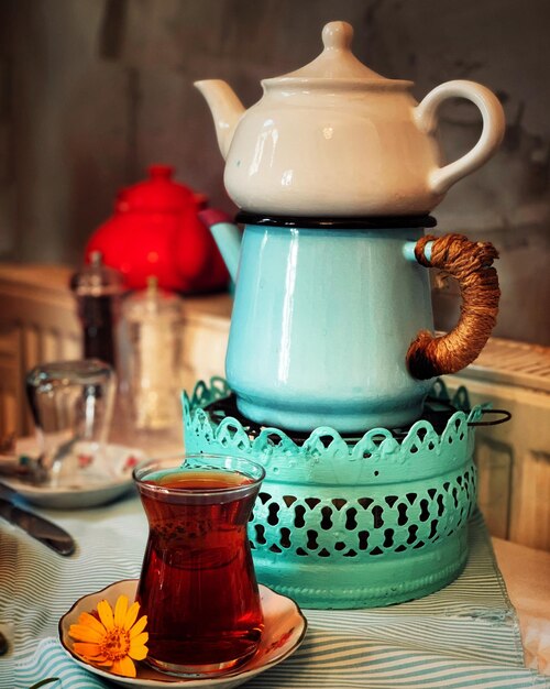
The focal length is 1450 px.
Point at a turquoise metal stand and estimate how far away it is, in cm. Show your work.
Pixel: (352, 504)
Edge pixels: (187, 449), (464, 531)
Apparent size = √((464 - 187)² + (531 - 449)²) = 289 px
Physical size ≈ 16.2 cm
Distance from the camera = focal length × physical size / apparent size = 1450 × 16.2 / 289 = 81.3 cm
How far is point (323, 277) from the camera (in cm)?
81.5
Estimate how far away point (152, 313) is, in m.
1.188
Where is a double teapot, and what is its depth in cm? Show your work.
Pixel: (344, 243)
Edge pixels: (341, 22), (348, 428)
Apparent size = √((348 - 341)² + (428 - 22)²) = 406 px
Physical size ≈ 22.8 cm
Distance from the camera = focal length × physical size / apparent size = 1450 × 22.8 / 406 = 81.4 cm
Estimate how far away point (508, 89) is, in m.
0.995
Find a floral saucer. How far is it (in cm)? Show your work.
Pixel: (262, 660)
Edge pixels: (59, 638), (301, 641)
Apparent size = √((301 - 59)² + (641 - 638)²) = 242 px
Physical size ≈ 12.4 cm
Distance from the camera = focal length × physical size / apparent size = 1450 × 12.4 / 242 = 74.3 cm
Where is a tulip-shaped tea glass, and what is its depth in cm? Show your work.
Pixel: (199, 562)
Edge pixels: (197, 455), (201, 675)
Apparent size = √((201 - 197)² + (675 - 455)²) = 220 px
Physical size ≈ 11.0 cm
Distance from the camera = focal length × physical size / apparent size = 1450 × 11.0 / 220 = 72.5 cm
